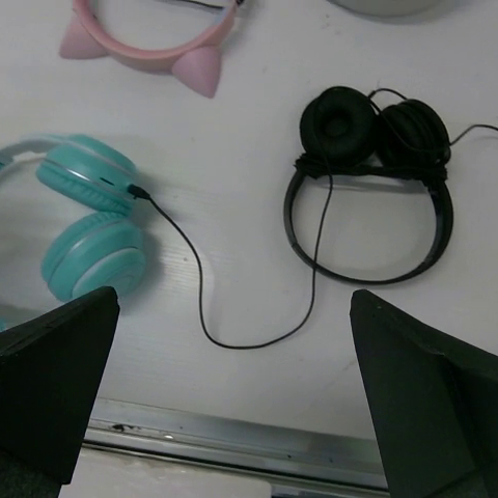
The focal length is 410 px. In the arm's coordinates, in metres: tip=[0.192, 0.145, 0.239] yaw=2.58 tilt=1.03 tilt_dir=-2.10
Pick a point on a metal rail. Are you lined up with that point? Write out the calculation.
Metal rail: pixel (218, 440)
Where the gripper would land if lowered straight down: (255, 306)
Gap right in the picture ≈ -0.033 m
Gap up in the picture ≈ -0.119 m
Picture right, in the arm's axes = (cos(yaw), sin(yaw)) = (cos(2.58), sin(2.58)) = (-0.846, 0.533)
Picture up, in the arm's axes = (-sin(yaw), cos(yaw)) = (-0.533, -0.846)
Move = gap right · picture right + gap up · picture up = -0.033 · (-0.846, 0.533) + (-0.119) · (-0.533, -0.846) = (0.091, 0.083) m
Goal = tip + move = (0.192, 0.145) + (0.091, 0.083) = (0.283, 0.228) m
Distance to move = √(0.091² + 0.083²) = 0.123 m
Lined up (within 0.02 m)? 0.123 ≥ 0.02, so no
